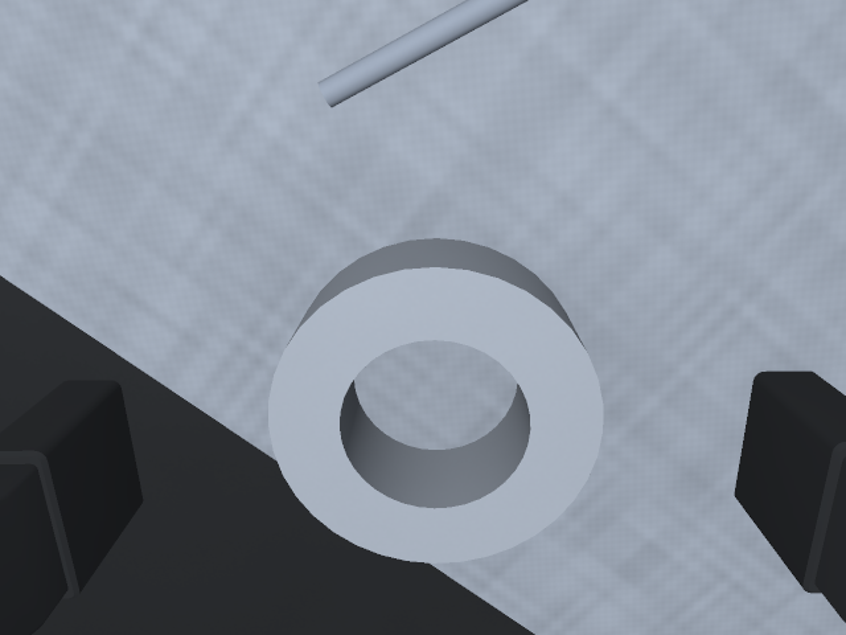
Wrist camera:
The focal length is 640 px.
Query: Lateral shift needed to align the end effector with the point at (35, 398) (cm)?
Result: Probably 8.1cm to the left.
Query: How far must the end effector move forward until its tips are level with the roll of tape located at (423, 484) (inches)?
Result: I'd say 0.6in.
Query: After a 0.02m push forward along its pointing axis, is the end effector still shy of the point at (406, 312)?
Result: No.
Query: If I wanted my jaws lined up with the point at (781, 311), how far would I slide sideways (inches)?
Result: My estimate is 2.5in to the right.
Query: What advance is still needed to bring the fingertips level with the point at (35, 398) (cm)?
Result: Something like 3.0cm.
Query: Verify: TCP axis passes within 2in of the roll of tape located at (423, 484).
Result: Yes.
